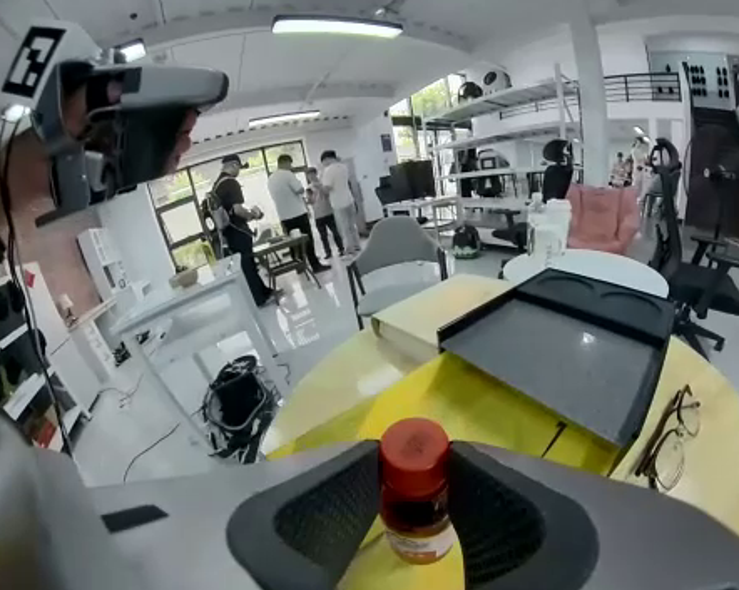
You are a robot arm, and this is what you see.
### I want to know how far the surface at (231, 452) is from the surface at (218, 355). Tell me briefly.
I'd say 1.19 m.

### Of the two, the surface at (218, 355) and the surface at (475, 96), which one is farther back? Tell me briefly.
The surface at (475, 96) is further away.

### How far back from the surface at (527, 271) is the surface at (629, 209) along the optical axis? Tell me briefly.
Around 0.73 m deeper.

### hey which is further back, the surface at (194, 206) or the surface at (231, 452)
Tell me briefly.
The surface at (194, 206) is farther.

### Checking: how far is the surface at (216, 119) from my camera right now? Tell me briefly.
Somewhere near 3.61 m.

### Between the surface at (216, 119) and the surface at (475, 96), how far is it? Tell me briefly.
Close to 3.99 m.

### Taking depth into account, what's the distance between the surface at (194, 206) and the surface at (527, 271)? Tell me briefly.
Close to 6.92 m.

